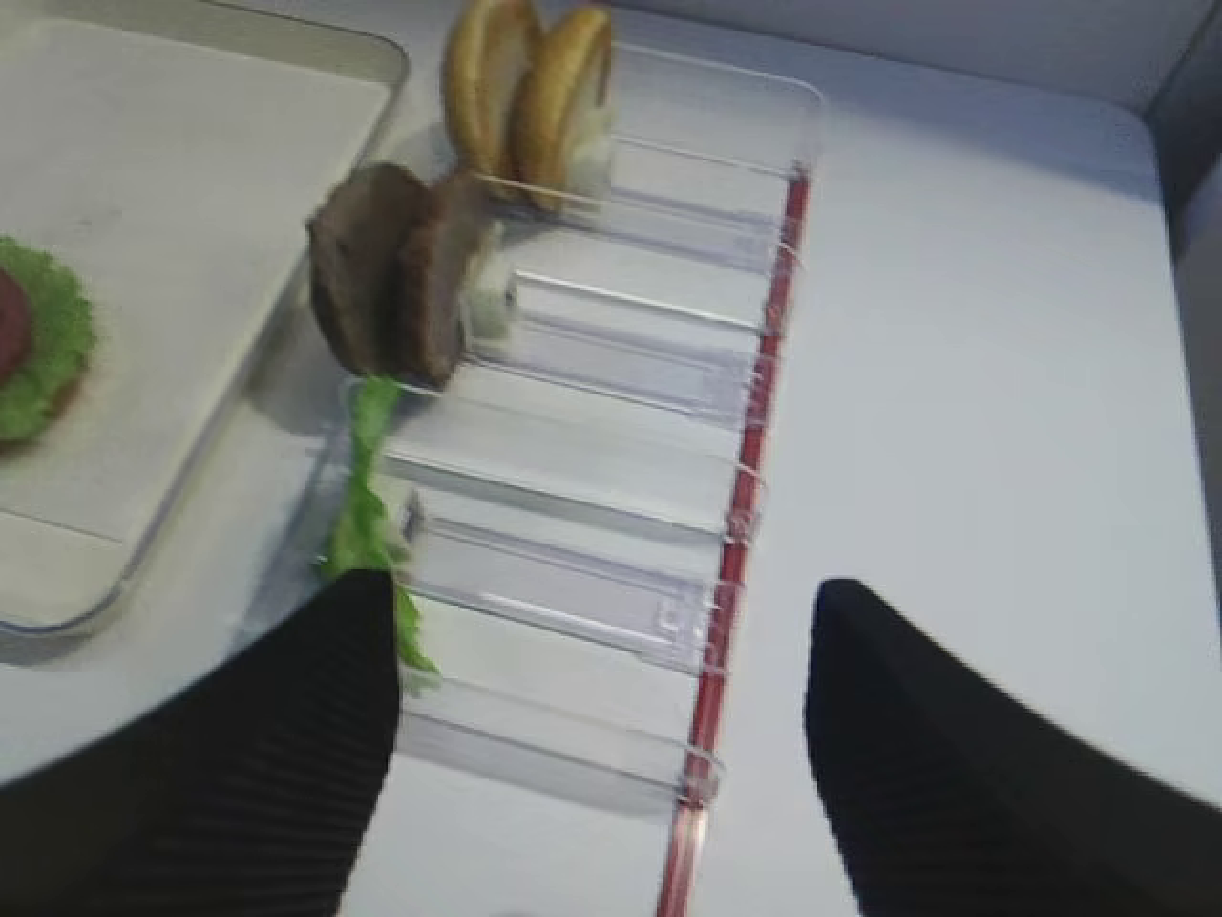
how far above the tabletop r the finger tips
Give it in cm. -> 24.3cm
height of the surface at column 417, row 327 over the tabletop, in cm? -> 6.9cm
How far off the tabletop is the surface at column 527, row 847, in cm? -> 0.0cm
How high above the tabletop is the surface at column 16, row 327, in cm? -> 2.8cm
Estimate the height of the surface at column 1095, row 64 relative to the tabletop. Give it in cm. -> 2.0cm
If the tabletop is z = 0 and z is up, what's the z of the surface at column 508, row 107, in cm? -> 6.3cm
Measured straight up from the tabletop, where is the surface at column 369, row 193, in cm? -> 9.4cm
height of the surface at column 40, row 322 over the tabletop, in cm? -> 2.3cm
